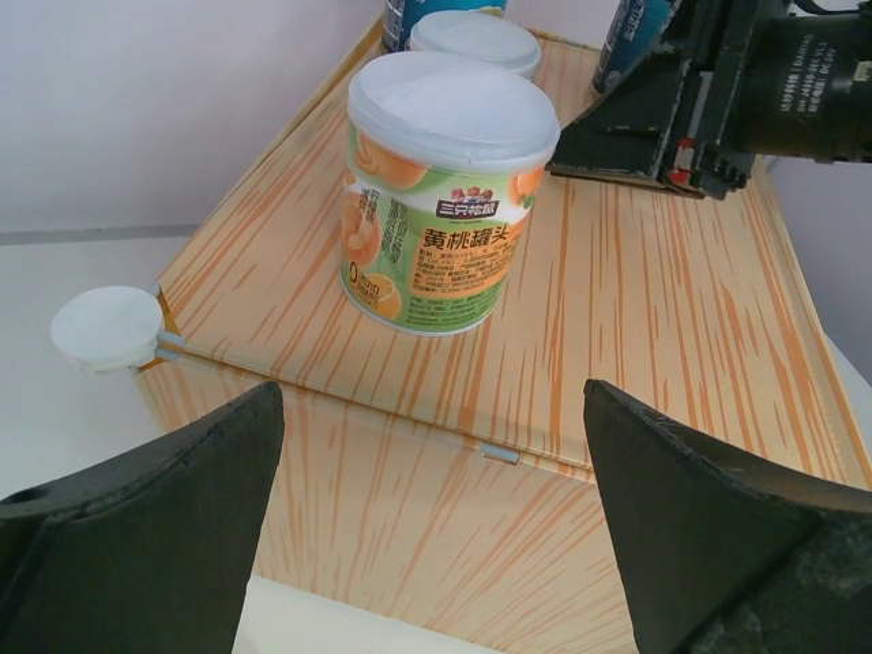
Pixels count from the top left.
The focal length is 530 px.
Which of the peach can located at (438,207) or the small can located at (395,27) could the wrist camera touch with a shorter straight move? The peach can
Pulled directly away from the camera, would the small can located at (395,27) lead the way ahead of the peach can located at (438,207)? Yes
